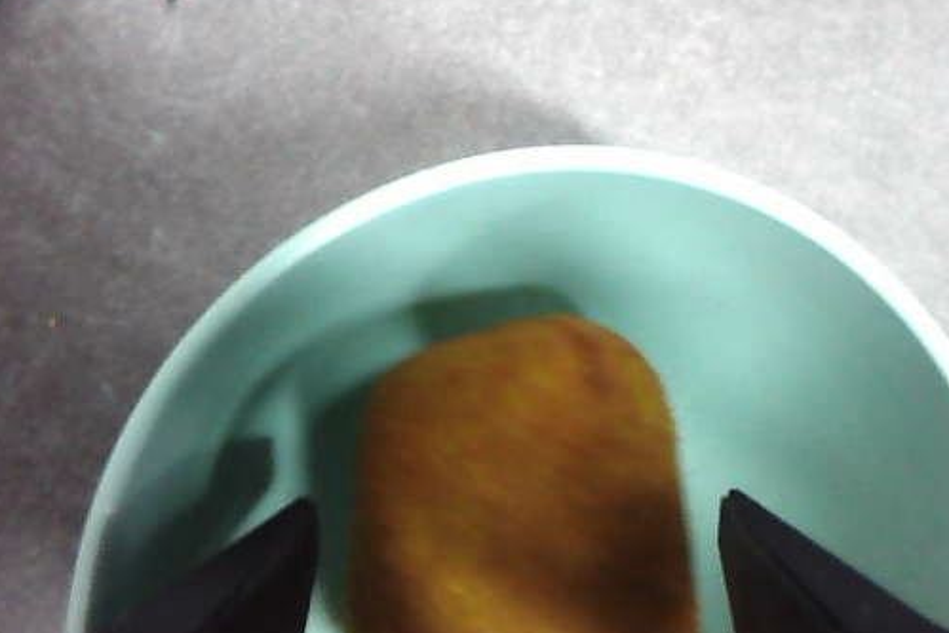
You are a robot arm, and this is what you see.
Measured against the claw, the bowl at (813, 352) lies right.
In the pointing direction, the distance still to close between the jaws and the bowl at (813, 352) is 17 millimeters.
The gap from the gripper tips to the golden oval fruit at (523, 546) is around 10 millimeters.
